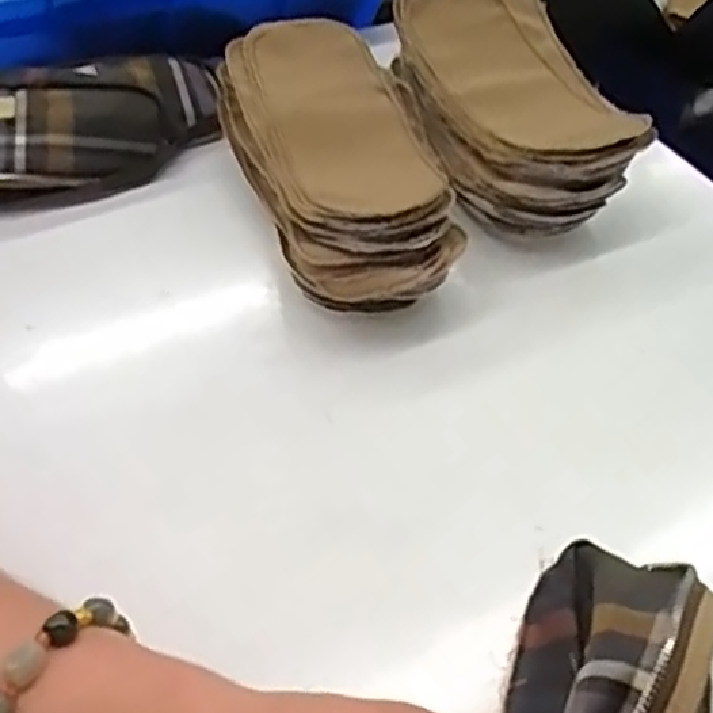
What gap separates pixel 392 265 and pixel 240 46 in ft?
0.650

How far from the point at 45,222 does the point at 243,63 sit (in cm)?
14.9

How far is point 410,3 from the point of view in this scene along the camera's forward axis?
554mm

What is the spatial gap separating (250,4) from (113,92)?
16.4cm

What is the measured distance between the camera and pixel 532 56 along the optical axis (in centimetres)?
54.3

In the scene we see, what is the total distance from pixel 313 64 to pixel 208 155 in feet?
0.274

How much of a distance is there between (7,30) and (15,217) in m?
0.135

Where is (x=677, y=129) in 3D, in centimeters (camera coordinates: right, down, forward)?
(44.5, -31.6, 122.4)

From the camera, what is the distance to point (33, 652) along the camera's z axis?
24.3 cm

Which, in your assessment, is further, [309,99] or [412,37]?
[412,37]

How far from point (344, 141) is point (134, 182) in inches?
4.96

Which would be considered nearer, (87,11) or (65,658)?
(65,658)

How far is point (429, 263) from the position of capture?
16.46 inches

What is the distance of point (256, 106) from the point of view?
19.44 inches

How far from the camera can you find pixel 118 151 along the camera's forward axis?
0.495 m

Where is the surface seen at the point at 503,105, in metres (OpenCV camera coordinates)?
(0.088, -0.151, 0.527)

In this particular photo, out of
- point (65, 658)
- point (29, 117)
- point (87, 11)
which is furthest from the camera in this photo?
point (87, 11)

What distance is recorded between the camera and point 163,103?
50.7cm

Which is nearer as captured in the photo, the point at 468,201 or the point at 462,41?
the point at 468,201

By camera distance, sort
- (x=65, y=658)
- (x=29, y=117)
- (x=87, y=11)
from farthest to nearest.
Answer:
1. (x=87, y=11)
2. (x=29, y=117)
3. (x=65, y=658)

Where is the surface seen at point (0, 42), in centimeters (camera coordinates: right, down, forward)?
(-21.9, -19.3, 53.1)

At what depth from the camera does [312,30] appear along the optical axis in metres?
0.526

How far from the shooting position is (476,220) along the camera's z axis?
0.482 m
